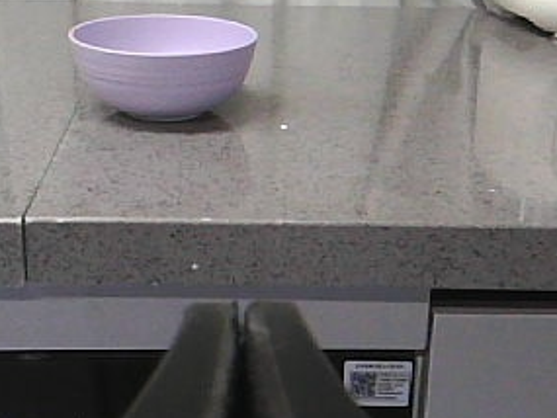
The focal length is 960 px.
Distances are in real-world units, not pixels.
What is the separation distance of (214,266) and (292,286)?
0.154 feet

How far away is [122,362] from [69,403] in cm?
4.2

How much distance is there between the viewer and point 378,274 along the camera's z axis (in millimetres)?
546

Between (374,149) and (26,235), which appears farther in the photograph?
(374,149)

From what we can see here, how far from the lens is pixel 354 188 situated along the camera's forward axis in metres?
0.582

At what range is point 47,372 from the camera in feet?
1.888

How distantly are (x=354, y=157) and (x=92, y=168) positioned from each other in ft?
0.552

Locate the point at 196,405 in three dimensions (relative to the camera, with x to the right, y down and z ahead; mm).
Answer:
(-8, 18, 93)

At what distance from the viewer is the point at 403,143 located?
663mm

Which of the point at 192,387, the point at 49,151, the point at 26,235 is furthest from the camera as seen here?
the point at 49,151

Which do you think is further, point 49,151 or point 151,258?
point 49,151

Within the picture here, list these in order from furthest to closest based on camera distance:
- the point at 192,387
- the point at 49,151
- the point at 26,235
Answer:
the point at 49,151
the point at 26,235
the point at 192,387

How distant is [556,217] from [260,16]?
583mm

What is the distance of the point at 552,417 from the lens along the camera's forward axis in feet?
1.984

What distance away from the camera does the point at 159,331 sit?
567 millimetres

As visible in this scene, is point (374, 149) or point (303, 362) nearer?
point (303, 362)

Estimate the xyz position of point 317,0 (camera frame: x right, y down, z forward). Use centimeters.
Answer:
(4.7, -24.6, 114.1)

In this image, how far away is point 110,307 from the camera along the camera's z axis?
1.826 ft

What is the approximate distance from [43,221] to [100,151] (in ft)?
0.367

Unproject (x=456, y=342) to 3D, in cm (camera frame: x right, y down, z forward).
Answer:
(10.3, 7.7, 58.2)

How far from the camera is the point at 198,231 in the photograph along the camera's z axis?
52.8 centimetres

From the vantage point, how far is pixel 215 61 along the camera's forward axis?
0.642 meters

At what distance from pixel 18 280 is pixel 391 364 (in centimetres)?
22.2
